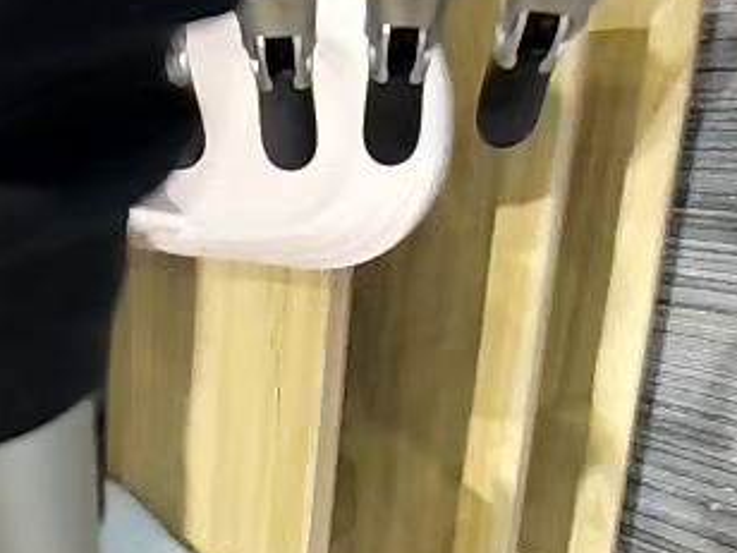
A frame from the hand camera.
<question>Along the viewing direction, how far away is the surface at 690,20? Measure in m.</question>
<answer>0.555</answer>
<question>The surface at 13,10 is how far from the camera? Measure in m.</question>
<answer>0.042</answer>
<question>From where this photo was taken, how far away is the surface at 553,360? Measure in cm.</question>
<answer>60.5</answer>
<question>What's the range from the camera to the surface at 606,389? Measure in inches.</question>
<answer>23.4</answer>
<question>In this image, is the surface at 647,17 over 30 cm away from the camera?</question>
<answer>yes</answer>
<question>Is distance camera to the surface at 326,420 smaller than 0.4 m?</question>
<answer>yes</answer>
